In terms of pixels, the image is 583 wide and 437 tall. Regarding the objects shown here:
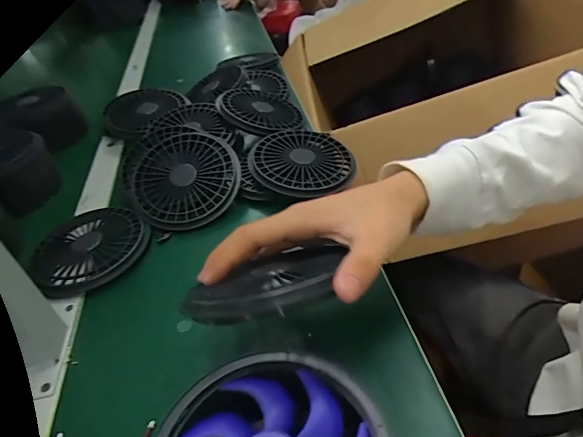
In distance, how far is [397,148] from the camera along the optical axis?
2.202 feet

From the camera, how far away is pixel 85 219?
0.517m

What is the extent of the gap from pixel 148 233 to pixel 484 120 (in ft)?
1.741

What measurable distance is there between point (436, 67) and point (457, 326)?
748mm

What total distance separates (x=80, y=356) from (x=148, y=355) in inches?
2.67

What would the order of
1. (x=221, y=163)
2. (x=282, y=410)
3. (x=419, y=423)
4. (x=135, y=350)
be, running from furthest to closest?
(x=221, y=163) > (x=135, y=350) > (x=419, y=423) > (x=282, y=410)

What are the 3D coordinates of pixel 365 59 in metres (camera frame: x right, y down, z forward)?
(0.171, -0.368, 0.963)

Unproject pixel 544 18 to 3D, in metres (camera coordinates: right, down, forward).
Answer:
(0.655, -0.518, 1.079)

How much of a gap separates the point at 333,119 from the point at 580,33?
698 millimetres

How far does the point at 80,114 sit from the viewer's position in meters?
0.687

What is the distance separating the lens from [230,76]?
2.350ft

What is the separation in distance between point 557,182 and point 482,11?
0.864 metres

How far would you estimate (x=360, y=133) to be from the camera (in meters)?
0.650

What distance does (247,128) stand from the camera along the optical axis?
0.567m

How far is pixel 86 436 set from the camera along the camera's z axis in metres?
0.447

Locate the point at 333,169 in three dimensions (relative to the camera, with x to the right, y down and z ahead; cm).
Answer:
(5.2, -6.2, 52.2)

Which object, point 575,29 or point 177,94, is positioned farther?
point 575,29

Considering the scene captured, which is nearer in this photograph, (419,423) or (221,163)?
(419,423)

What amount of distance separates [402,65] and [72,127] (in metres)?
0.751

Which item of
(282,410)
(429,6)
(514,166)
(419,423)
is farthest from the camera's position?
(429,6)

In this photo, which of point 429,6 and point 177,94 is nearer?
point 177,94

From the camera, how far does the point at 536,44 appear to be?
43.87 inches

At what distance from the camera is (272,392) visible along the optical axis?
26.9cm
